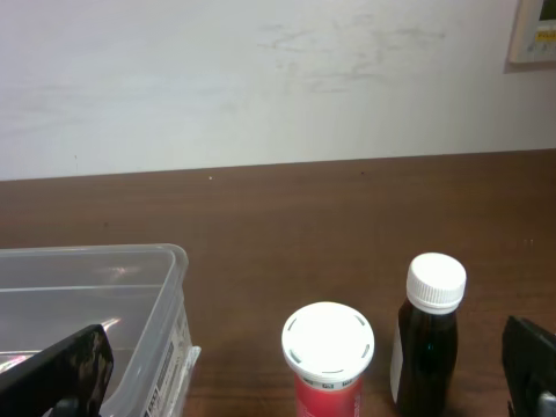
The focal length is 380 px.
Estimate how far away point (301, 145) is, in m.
0.613
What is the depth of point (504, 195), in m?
0.494
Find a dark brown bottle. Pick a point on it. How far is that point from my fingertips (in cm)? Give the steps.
Where the fingertips would meet: at (290, 345), depth ≈ 9.5 cm
Dark brown bottle: at (426, 337), depth ≈ 20.9 cm
Forward = object depth - fingertip depth = 20.9 - 9.5 = 11.4 cm
Right of the fingertips ≈ 7.6 cm
Down from the fingertips ≈ 3.8 cm
Distance = sqrt(forward^2 + right^2 + down^2) = sqrt(11.4^2 + 7.6^2 + 3.8^2) = 14.2 cm
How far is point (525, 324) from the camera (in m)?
0.081
